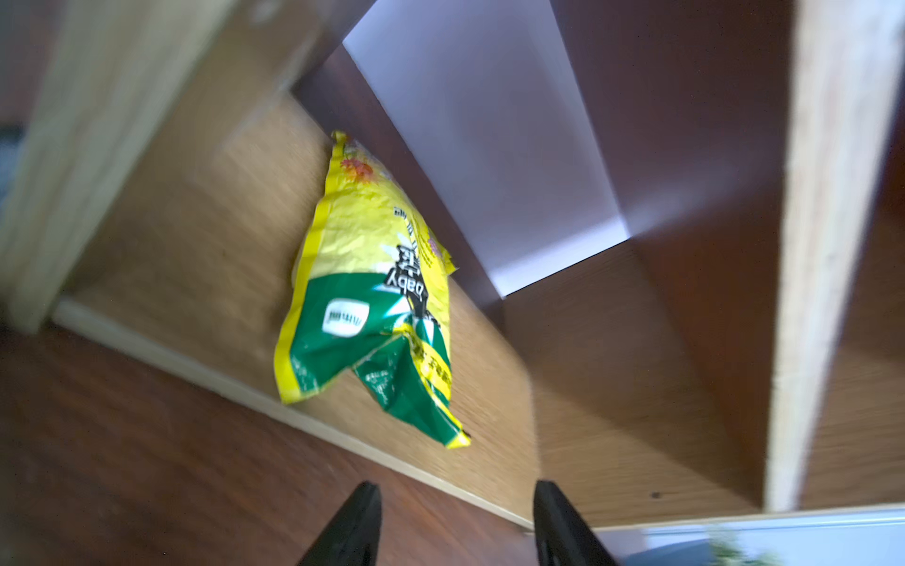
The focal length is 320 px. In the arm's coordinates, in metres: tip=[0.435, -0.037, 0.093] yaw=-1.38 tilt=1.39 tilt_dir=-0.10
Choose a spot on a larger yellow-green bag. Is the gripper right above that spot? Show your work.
Larger yellow-green bag: pixel (366, 323)
Spot straight below the gripper: (289, 513)
Offset right in the image ≈ -0.027 m (as if seen from straight overhead; perspective puts the point's pixel right of the landing spot)
Offset up in the image ≈ 0.047 m
Image right, in the arm's axes = (cos(yaw), sin(yaw)) = (cos(-1.38), sin(-1.38)) = (0.190, -0.982)
Image up, in the arm's axes = (-sin(yaw), cos(yaw)) = (0.982, 0.190)
Move = offset right × image right + offset up × image up = -0.027 × (0.190, -0.982) + 0.047 × (0.982, 0.190) = (0.041, 0.035) m
New position = tip + move = (0.435, -0.037) + (0.041, 0.035) = (0.476, -0.002) m
Distance to move = √(0.041² + 0.035²) = 0.054 m
Lined up (within 0.02 m)? 0.054 ≥ 0.02, so no
